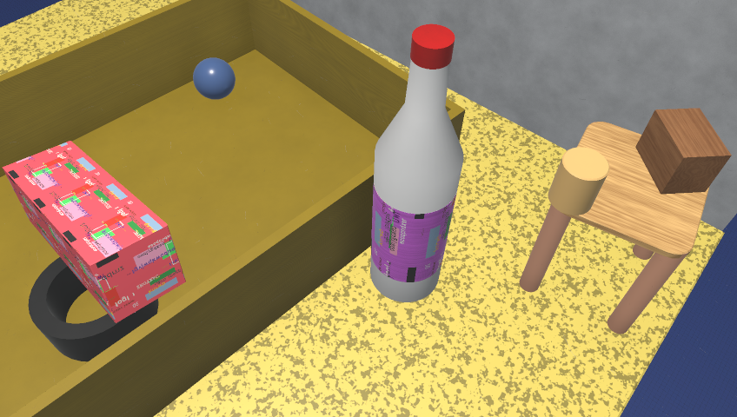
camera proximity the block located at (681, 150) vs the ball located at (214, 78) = The block.
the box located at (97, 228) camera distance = 49.2cm.
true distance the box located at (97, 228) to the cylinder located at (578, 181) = 40.9cm.
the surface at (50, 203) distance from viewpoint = 52.4cm.
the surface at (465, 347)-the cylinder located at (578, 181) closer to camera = The cylinder located at (578, 181).
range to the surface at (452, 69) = 98.8cm.
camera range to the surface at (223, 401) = 53.6cm.
